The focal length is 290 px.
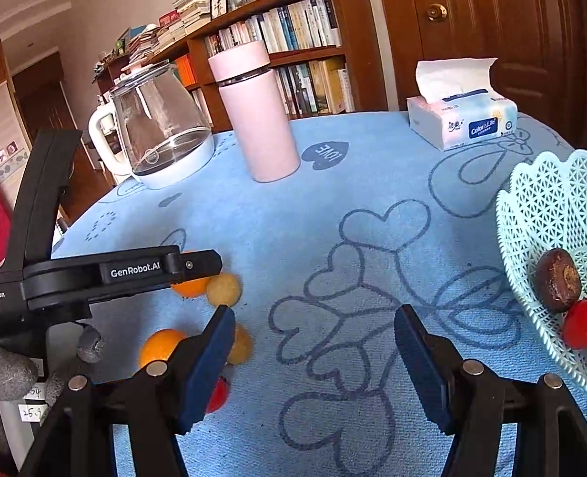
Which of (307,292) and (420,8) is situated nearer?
(307,292)

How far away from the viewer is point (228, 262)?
249 mm

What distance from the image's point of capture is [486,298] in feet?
0.50

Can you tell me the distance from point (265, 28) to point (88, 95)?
336.9 cm

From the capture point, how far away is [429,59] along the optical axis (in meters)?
0.84

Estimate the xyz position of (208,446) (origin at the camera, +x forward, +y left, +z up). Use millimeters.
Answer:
(131, 51, -118)

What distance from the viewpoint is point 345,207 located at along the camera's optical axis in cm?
26.3

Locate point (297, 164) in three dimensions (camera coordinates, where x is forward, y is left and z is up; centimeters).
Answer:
(35.1, -0.4, 9.1)

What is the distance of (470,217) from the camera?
20.9cm

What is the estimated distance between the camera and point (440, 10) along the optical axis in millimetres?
681

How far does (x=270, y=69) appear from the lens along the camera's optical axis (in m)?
0.28

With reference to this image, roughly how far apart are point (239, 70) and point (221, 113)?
1.28 m

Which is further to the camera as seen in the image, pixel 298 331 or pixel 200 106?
pixel 200 106

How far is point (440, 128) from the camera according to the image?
28.4 centimetres

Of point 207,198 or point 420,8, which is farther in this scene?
point 420,8

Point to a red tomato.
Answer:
(582, 324)

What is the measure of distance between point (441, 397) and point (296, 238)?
0.19 m

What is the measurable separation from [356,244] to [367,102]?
90.8cm

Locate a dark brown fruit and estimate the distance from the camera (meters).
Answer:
(556, 279), 0.114 meters
